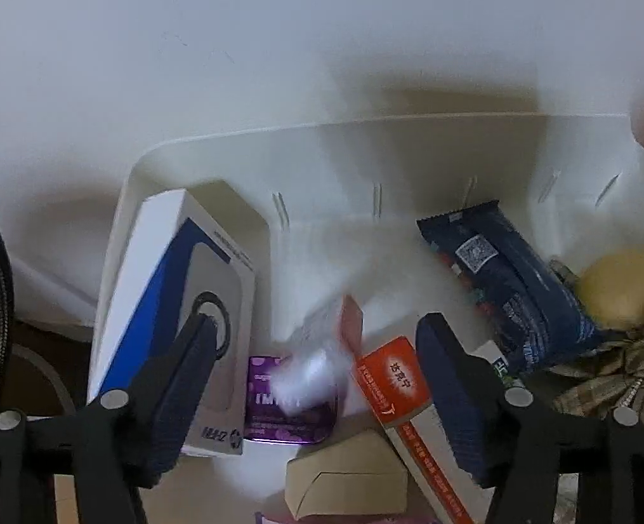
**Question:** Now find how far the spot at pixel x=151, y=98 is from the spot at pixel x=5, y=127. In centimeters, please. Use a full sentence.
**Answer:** The actual distance between the spot at pixel x=5, y=127 and the spot at pixel x=151, y=98 is close to 11.8 cm.

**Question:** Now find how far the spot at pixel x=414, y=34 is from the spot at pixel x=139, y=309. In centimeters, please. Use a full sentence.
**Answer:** The actual distance between the spot at pixel x=139, y=309 and the spot at pixel x=414, y=34 is close to 16.6 cm.

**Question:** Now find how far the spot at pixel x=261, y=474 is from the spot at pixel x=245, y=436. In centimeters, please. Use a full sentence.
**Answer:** The actual distance between the spot at pixel x=245, y=436 and the spot at pixel x=261, y=474 is close to 2.5 cm.

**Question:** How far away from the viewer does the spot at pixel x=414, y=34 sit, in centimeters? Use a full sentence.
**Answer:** Relative to the camera, the spot at pixel x=414, y=34 sits at a depth of 15.0 cm.

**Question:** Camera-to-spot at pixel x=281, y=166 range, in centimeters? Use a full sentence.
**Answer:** The depth at the spot at pixel x=281, y=166 is 19.6 cm.

